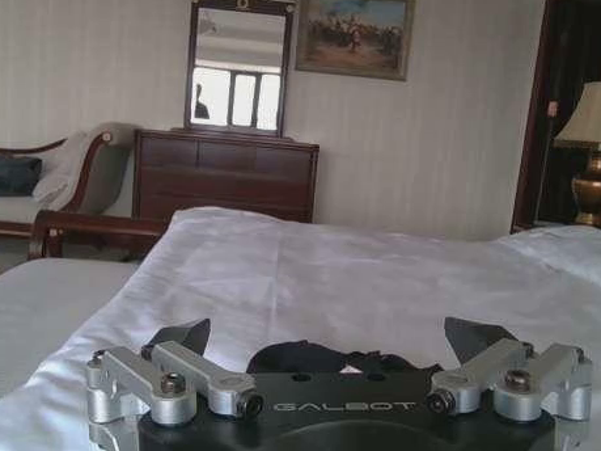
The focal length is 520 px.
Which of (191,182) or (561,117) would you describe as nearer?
(191,182)

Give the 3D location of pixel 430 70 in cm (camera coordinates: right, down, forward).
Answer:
(94.3, -113.0, 371.6)

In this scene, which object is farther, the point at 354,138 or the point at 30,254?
the point at 354,138

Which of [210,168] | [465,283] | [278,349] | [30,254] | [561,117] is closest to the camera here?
[278,349]

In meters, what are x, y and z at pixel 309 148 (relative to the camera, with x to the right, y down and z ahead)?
(0.059, -0.489, 3.282)

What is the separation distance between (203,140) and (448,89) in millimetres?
1829

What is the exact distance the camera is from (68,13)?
3519mm

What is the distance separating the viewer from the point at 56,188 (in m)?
3.100

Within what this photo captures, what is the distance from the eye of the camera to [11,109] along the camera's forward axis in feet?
11.860

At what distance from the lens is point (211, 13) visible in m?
3.516

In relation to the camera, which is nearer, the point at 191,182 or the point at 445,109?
the point at 191,182

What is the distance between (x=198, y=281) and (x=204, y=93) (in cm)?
280.3

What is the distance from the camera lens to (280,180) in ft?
10.854

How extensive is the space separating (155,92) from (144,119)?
210 millimetres

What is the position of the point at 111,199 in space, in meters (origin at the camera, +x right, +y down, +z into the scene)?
(-1.274, -0.173, 3.480)

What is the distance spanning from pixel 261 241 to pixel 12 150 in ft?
9.833

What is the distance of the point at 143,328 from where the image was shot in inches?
30.42

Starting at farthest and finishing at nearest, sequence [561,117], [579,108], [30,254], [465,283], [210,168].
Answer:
[561,117] → [210,168] → [579,108] → [30,254] → [465,283]

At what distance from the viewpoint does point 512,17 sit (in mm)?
3678

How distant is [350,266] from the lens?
4.082ft

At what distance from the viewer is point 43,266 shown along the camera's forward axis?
1.613 meters

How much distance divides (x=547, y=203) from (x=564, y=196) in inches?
4.88

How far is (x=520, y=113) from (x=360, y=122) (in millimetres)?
1200
